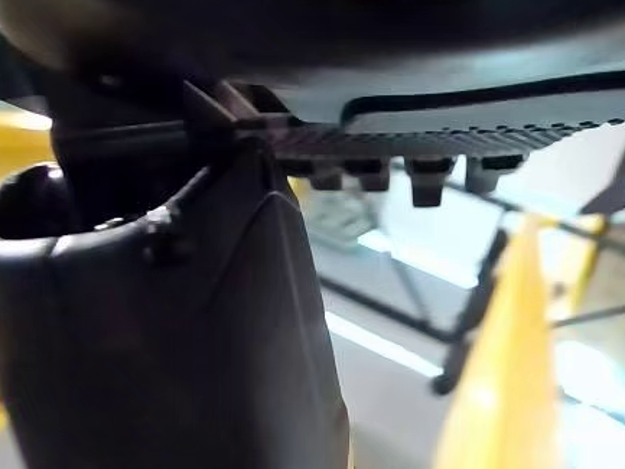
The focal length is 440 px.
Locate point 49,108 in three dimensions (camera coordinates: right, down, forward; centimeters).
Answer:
(-3.8, -1.8, 6.6)

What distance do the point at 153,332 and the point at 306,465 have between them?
37 mm

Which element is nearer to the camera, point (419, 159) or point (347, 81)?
point (347, 81)

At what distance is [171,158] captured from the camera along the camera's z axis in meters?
0.07

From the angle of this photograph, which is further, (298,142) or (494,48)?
(298,142)

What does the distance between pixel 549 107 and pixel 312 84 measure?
3.7cm

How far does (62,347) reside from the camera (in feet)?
0.21

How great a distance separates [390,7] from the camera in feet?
0.17

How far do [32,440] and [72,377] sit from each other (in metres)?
0.01

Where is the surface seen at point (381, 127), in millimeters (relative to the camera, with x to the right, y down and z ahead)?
(12, -19, 76)

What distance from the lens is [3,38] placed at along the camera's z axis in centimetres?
6.5

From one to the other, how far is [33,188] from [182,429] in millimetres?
43

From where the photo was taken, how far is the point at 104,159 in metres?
0.07

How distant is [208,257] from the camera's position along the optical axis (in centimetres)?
6.4

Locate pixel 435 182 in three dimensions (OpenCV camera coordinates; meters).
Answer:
(0.032, -0.014, 0.110)

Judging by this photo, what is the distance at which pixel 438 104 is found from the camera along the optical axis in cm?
6.5

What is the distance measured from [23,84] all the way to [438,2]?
0.06 meters

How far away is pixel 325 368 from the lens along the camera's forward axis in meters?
0.09

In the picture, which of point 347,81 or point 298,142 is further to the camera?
point 298,142

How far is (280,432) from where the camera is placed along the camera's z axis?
7.4 cm

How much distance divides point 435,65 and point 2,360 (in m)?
0.07
